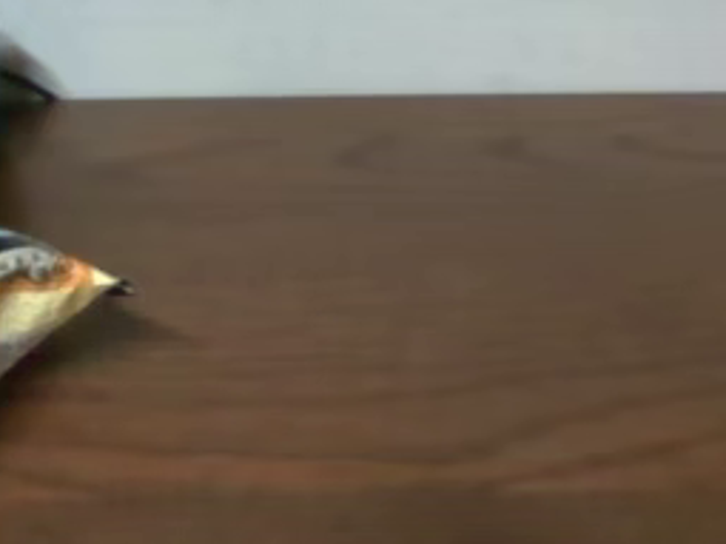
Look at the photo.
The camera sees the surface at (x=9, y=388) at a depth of 0.37m.
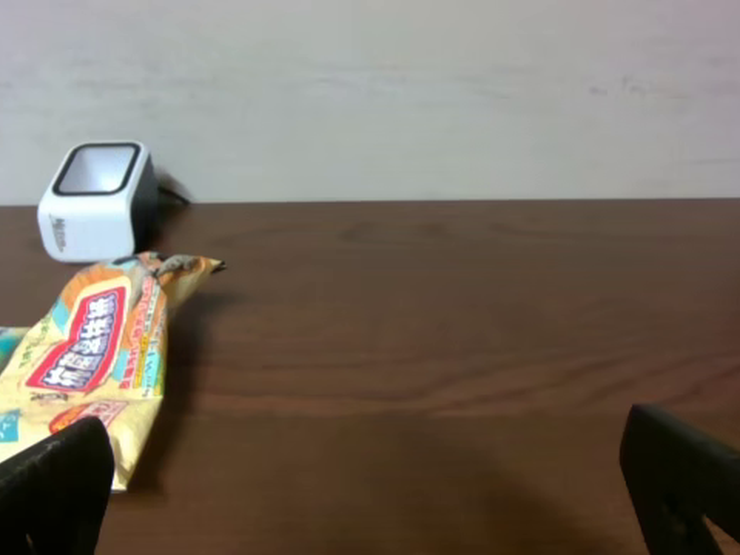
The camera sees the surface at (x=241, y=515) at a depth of 0.26m.
